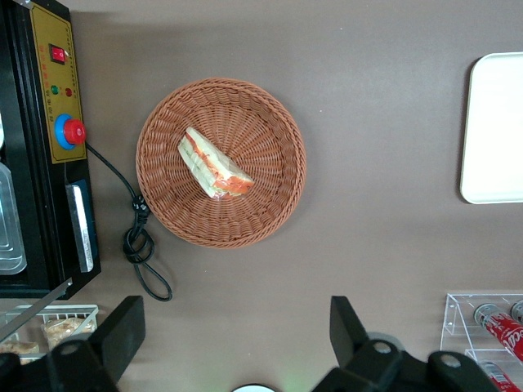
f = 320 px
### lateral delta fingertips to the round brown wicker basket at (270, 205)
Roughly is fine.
Something like 3 centimetres right.

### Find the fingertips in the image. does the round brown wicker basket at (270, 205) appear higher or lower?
In the image, the round brown wicker basket at (270, 205) appears higher than the fingertips.

